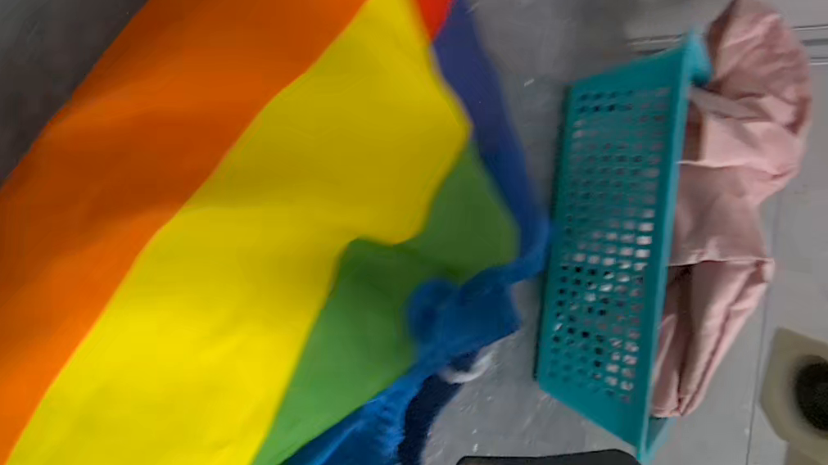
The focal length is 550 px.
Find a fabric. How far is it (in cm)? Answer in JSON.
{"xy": [768, 105], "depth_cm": 53.8}
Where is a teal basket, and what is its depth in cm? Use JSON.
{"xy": [615, 191], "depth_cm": 47.8}
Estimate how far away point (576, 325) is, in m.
0.499
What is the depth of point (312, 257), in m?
0.179
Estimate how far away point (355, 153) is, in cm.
18.3
